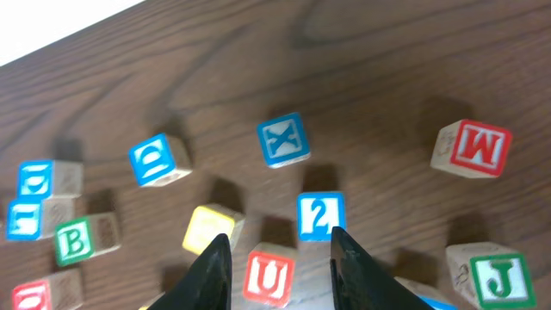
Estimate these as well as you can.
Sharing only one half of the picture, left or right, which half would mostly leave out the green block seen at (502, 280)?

Left.

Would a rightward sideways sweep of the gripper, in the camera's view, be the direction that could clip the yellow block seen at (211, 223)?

No.

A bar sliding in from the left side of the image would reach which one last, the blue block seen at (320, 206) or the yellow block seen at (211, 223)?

The blue block.

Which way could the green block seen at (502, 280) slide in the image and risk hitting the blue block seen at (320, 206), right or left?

Left.

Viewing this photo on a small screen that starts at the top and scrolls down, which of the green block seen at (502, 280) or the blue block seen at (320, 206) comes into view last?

The green block.

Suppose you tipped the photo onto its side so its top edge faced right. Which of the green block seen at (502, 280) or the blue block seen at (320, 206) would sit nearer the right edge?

The blue block.

